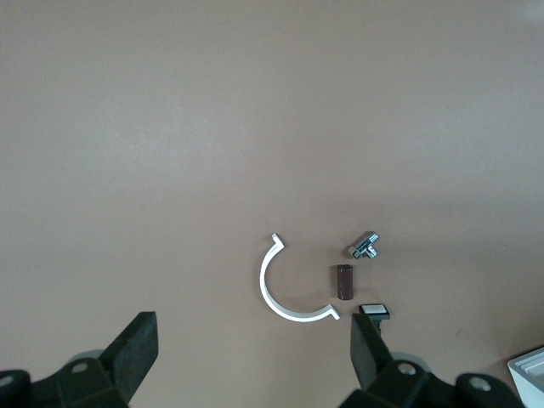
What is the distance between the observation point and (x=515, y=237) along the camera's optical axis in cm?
62.2

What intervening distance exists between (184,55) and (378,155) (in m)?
0.395

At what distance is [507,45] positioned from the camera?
0.581 meters

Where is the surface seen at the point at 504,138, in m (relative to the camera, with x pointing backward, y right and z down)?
(-0.600, 0.422, -0.128)

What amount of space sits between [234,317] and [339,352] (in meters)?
0.220

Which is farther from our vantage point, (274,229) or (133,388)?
(274,229)

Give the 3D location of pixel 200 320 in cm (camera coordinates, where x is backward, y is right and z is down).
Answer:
(-64.2, -14.6, 22.1)

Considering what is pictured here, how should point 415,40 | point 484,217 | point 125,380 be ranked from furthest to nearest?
point 484,217 > point 415,40 > point 125,380

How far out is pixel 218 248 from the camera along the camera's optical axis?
2.050 feet

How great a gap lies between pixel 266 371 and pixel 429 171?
50.0 cm

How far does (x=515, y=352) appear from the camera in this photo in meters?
0.648

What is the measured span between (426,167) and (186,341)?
568 mm

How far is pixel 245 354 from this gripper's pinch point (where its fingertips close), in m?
0.539

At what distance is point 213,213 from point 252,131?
0.168m

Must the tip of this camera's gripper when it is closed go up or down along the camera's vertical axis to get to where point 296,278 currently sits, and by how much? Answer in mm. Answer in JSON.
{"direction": "down", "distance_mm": 73}

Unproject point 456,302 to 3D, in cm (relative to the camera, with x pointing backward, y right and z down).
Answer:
(-63.6, 35.3, 18.4)

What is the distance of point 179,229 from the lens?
2.036ft

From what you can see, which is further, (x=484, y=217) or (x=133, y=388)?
(x=484, y=217)

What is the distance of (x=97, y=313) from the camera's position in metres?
0.640

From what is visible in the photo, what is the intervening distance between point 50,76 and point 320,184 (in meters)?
0.527

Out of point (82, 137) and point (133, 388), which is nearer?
point (133, 388)

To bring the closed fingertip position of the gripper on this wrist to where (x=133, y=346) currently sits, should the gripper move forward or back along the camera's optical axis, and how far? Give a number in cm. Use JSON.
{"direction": "back", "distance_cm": 3.7}

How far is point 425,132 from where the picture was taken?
599 mm

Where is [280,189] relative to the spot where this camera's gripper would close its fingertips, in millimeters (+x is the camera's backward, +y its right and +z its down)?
(-447, 20, -97)

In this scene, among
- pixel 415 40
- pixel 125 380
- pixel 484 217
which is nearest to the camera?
pixel 125 380

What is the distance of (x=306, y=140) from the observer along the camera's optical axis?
0.601m

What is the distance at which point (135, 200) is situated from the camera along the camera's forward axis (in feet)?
2.016
